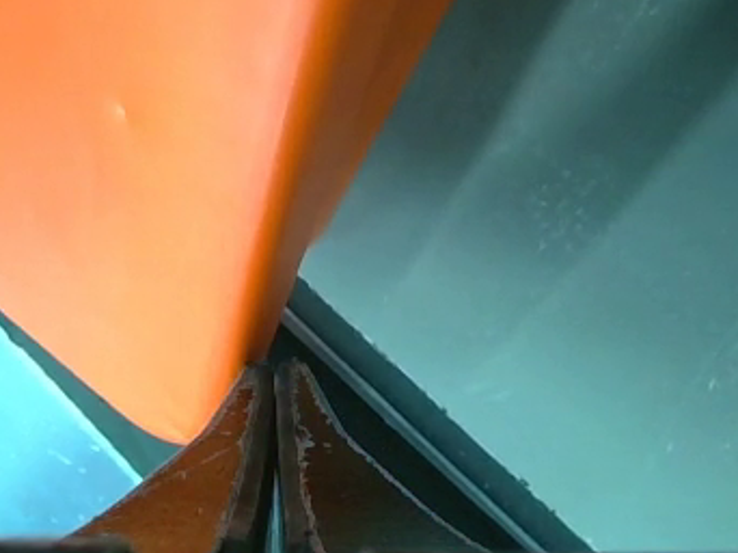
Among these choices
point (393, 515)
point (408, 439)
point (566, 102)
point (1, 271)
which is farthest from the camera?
point (408, 439)

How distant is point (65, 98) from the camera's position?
0.121m

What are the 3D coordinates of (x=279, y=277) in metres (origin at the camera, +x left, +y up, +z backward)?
(0.014, 0.000, -0.130)

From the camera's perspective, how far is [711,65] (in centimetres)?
13.0

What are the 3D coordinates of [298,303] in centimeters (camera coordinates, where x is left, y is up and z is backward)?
(1.9, -0.7, -22.5)

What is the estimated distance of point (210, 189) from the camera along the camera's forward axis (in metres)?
0.114

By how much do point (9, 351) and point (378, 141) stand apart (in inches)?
9.49

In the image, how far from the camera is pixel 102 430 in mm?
327

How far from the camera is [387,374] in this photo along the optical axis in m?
0.220

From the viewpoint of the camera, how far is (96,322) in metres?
0.156

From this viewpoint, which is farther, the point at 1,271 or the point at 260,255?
the point at 1,271

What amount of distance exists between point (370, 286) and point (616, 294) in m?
0.060

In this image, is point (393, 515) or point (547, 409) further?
point (547, 409)

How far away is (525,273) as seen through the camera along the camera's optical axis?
17.1 centimetres

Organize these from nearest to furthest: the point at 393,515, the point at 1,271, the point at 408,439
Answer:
the point at 393,515 → the point at 1,271 → the point at 408,439

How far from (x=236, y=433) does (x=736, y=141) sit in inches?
3.45

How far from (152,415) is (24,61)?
7.4cm

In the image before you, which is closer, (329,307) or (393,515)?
(393,515)

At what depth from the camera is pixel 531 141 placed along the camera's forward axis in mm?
154

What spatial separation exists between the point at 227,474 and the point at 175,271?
47 mm

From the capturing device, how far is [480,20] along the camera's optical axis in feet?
0.485

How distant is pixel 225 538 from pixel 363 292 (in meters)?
0.130

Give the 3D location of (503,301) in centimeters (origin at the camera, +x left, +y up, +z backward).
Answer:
(-2.8, -0.5, -17.8)
